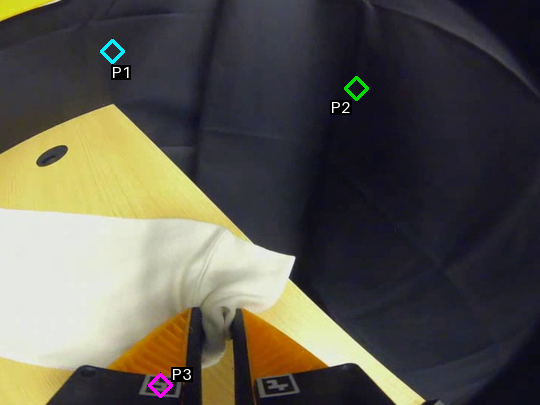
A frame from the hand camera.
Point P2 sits 31.4 cm from the camera.
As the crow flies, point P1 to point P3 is 45.5 cm.
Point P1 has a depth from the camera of 24.9 cm.
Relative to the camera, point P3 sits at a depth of 5.0 cm.
